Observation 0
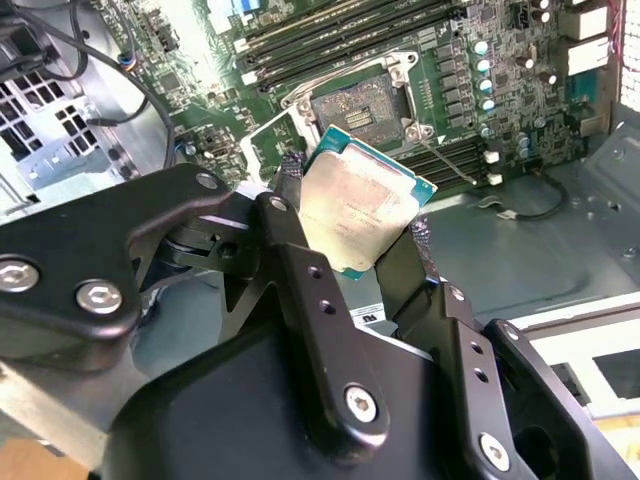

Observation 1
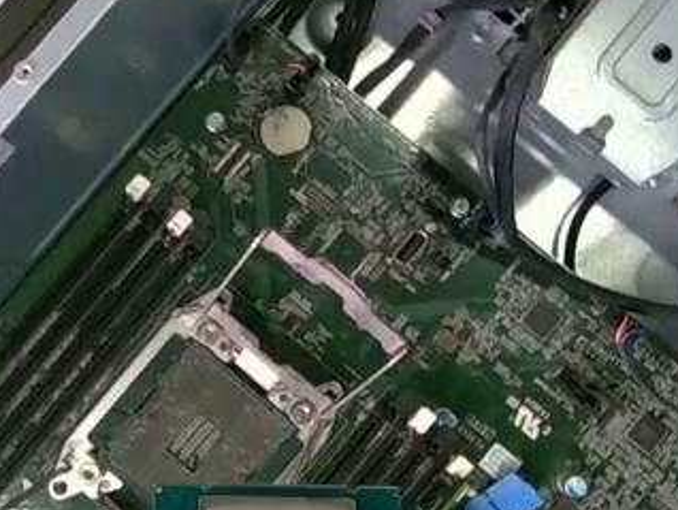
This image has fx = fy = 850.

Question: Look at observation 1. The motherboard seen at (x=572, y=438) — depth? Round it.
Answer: approx. 13 in

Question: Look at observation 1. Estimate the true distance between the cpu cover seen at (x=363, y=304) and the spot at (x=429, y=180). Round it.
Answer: approx. 2 in

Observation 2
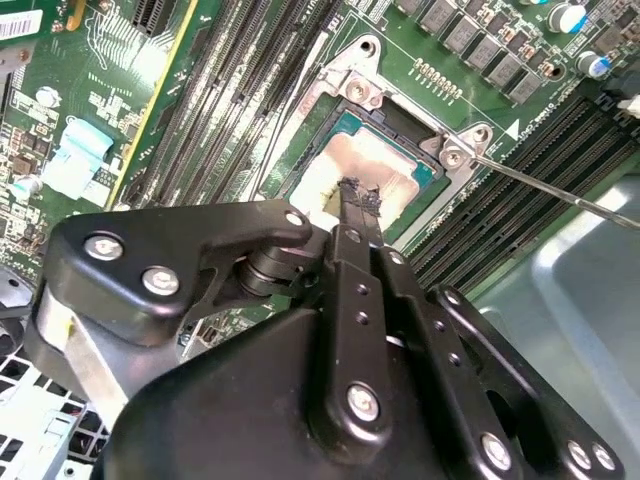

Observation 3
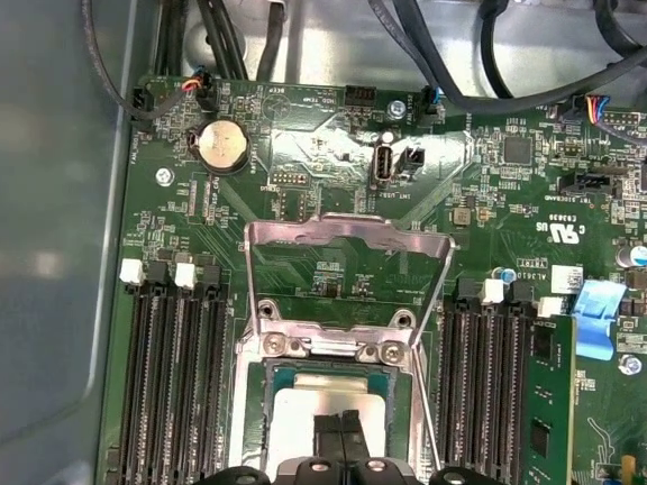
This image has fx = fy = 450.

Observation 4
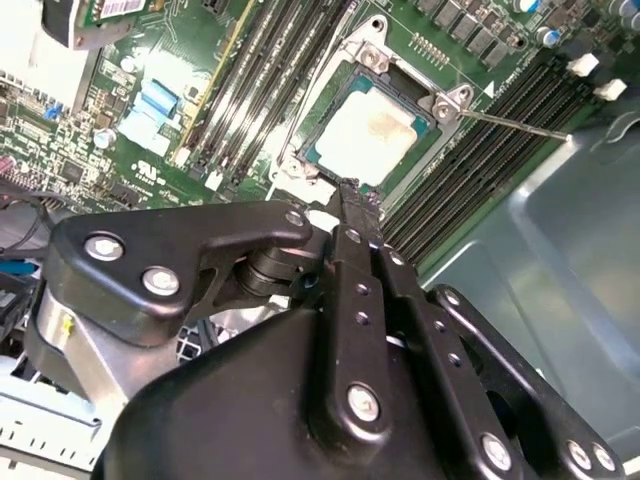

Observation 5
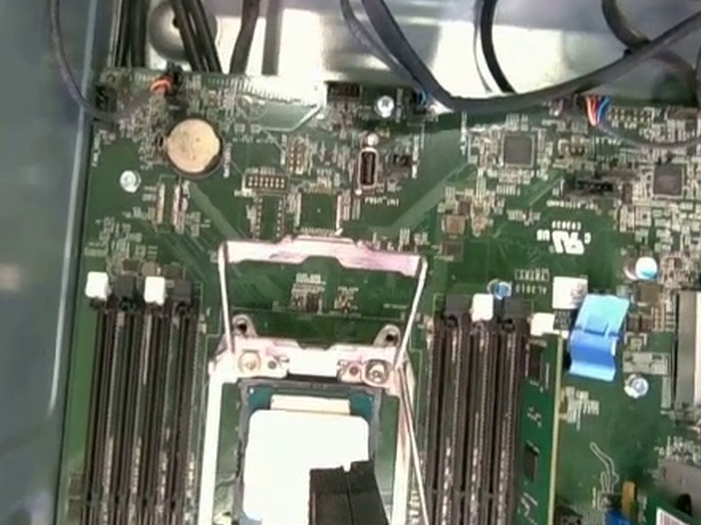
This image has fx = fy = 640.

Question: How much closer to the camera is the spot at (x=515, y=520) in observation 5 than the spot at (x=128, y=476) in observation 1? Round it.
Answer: 3 in

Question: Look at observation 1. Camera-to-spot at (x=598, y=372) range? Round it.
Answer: approx. 13 in

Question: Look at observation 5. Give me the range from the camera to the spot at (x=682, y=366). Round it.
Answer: approx. 9 in

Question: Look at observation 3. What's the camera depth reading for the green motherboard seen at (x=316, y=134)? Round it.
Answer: approx. 7 in

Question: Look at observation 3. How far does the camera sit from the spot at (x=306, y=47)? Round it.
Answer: approx. 8 in

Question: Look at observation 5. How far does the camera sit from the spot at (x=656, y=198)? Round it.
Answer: approx. 10 in

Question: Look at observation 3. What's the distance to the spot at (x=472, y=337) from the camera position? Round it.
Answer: approx. 7 in

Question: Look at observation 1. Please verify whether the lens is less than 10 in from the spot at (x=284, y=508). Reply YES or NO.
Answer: YES

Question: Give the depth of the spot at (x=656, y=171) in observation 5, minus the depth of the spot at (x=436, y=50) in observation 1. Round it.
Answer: -4 in

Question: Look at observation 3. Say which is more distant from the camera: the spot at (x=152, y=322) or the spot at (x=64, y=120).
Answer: the spot at (x=152, y=322)

